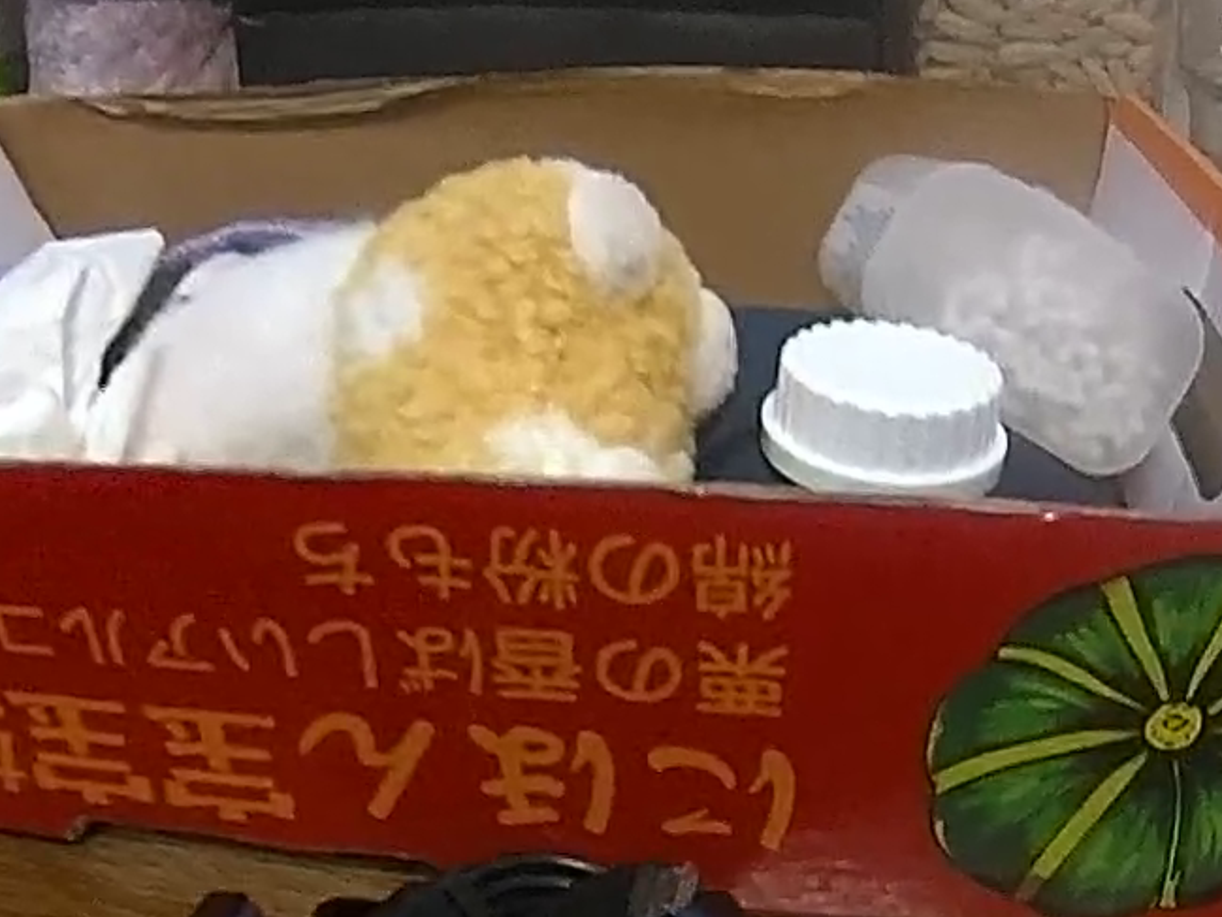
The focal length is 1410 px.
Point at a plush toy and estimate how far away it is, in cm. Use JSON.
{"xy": [524, 317], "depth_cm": 20.6}
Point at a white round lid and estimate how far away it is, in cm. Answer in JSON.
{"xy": [891, 411], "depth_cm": 20.5}
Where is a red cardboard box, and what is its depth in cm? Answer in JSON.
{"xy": [1151, 716], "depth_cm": 15.6}
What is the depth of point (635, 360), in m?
0.210
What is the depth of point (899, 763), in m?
0.168
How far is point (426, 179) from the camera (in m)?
0.372
